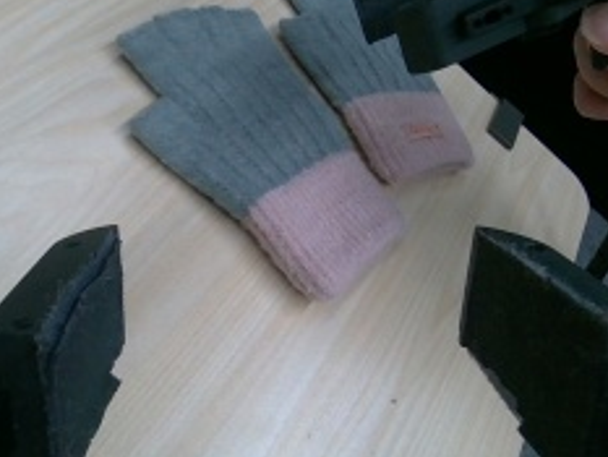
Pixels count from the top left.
whats closer to the camera the point at [353, 191] or the point at [66, 103]
A. the point at [66, 103]
B. the point at [353, 191]
A.
State how much farther from the camera the point at [134, 61] is than the point at [588, 361].
A. 18.0 cm
B. 39.3 cm
A.
Is the point at [173, 191] set back farther from the camera than the point at [16, 207]?
A. Yes
B. No
A.
Is the point at [309, 254] less than 60 cm away from where the picture was taken?
A. Yes
B. No
A.
